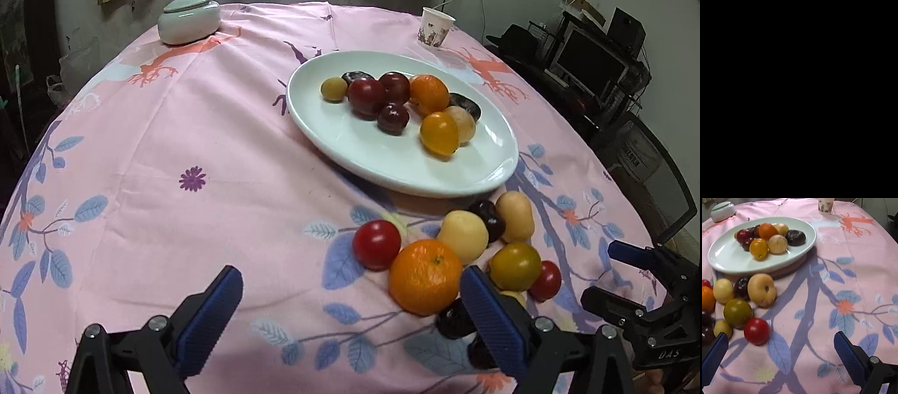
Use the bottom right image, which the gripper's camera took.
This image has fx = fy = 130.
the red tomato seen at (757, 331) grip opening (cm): 3.2
